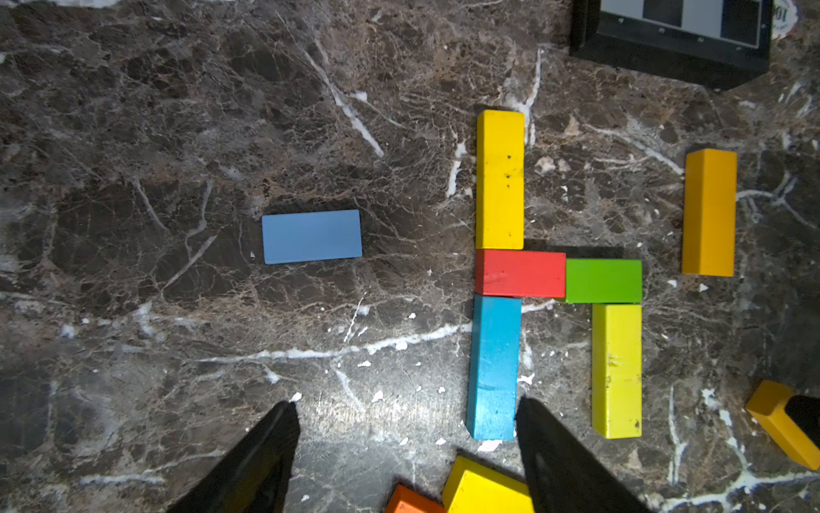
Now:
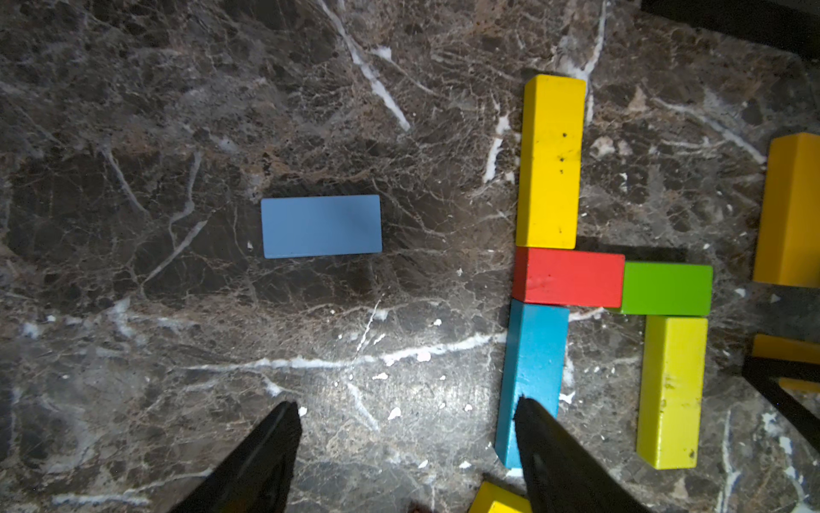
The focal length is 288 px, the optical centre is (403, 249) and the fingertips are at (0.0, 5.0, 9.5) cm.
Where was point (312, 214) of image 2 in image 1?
[304, 227]
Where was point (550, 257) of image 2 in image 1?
[502, 257]
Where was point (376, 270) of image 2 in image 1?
[358, 272]
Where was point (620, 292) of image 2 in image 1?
[564, 284]
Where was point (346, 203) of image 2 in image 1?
[333, 217]
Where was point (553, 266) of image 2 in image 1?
[505, 264]
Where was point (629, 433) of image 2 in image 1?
[584, 409]
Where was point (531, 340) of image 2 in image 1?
[489, 327]
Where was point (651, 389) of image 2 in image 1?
[598, 368]
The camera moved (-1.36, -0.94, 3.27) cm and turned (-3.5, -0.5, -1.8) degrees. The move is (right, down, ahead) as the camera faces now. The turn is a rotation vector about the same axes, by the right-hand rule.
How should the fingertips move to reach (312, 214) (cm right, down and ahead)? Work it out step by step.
In image 1: (304, 227)
Lens distortion: small
Corrected for the turn = (304, 227) rotated by (3.5, 0.5, 1.8) degrees = (307, 206)
Disparity in y = 206 - 214 = -8 px, too small to triangulate
Estimated depth: about 14.8 cm
Right of the camera = (x - centre x) * depth / focal length = (312 - 403) * 14.8 / 288 = -4.7 cm
Down from the camera = (y - centre y) * depth / focal length = (214 - 249) * 14.8 / 288 = -1.8 cm
From the fingertips = (right, down, depth) - fingertips = (-4.7, -1.8, 14.8) - (0.0, 5.0, 9.5) = (-4.7, -6.8, 5.3) cm
Is that point where the fingertips would close? no
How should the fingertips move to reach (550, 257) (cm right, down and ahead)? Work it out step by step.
In image 1: (502, 257)
Lens distortion: small
Corrected for the turn = (502, 257) rotated by (3.5, 0.5, 1.8) degrees = (505, 243)
Disparity in x = 505 - 550 = -45 px
Pixels from centre = 505 - 403 = 102 px
Depth = (focal length * move right - pixels from centre * move ahead) / disparity = (288 * (-1.36) - 102 * 3.27) / (-45) = (-391.68 - 333.54) / (-45) = -725.22 / (-45) = 16.1 cm
Right of the camera = (x - centre x) * depth / focal length = (550 - 403) * 16.1 / 288 = 8.2 cm
Down from the camera = (y - centre y) * depth / focal length = (257 - 249) * 16.1 / 288 = 0.4 cm
From the fingertips = (right, down, depth) - fingertips = (8.2, 0.4, 16.1) - (0.0, 5.0, 9.5) = (8.2, -4.6, 6.6) cm
Is that point where the fingertips would close? no
